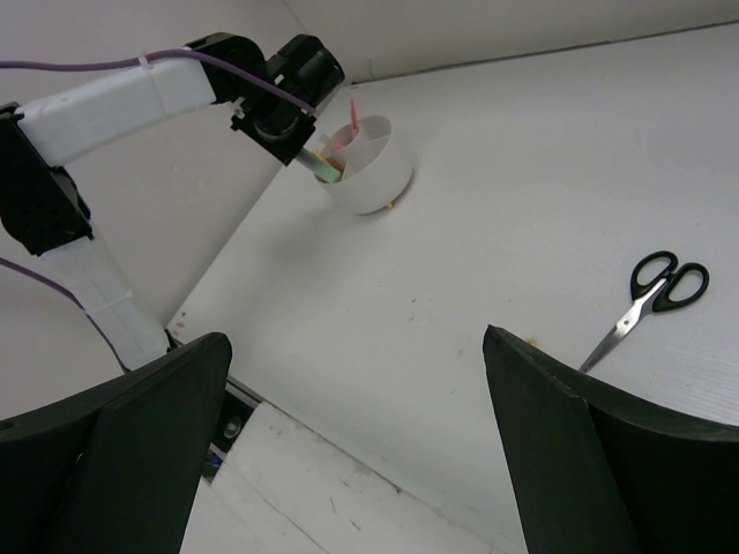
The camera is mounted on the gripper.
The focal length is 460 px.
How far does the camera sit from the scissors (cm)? The scissors sits 43.7cm from the camera.
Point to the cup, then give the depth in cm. (x=372, y=173), 67.8cm
